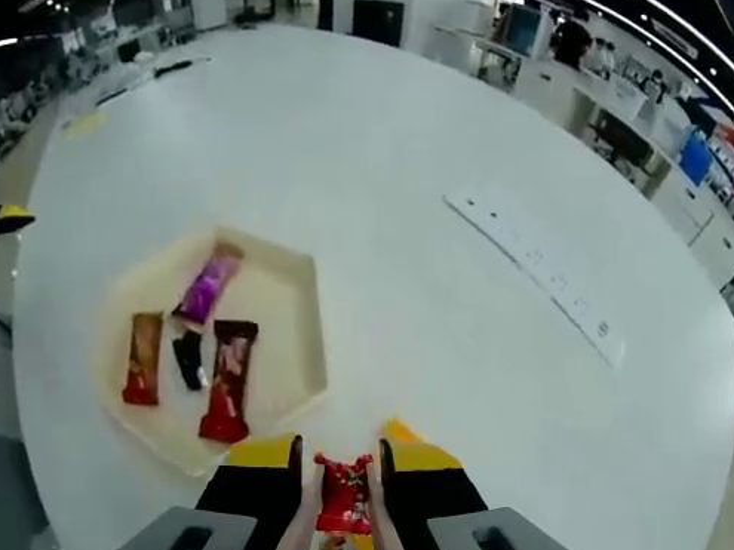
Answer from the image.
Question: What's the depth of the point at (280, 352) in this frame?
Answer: 9.4 inches

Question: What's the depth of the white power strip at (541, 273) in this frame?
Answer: 13.1 inches

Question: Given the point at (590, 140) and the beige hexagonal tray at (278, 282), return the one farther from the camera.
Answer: the point at (590, 140)

